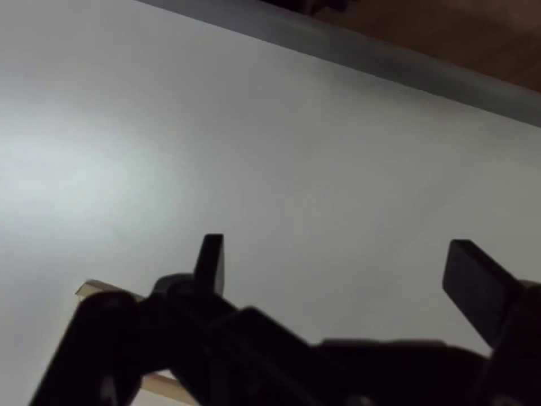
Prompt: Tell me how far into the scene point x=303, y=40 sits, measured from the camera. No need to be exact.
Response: 16in

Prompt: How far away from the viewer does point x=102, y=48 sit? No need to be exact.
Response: 15in

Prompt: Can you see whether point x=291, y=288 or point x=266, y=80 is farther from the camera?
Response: point x=291, y=288

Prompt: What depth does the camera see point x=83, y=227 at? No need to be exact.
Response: 17in

